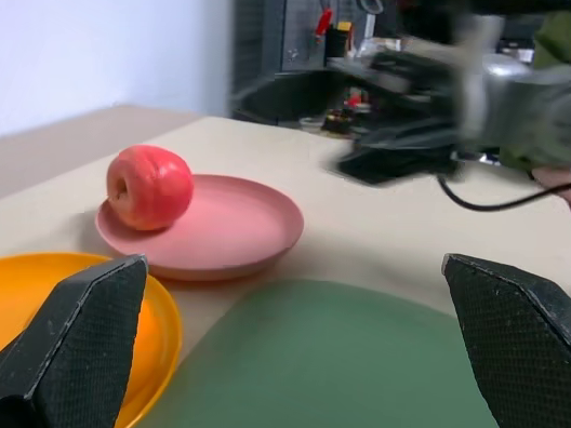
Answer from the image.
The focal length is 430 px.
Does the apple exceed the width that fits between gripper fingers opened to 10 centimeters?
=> Nope.
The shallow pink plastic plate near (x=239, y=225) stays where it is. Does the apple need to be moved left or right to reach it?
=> Right.
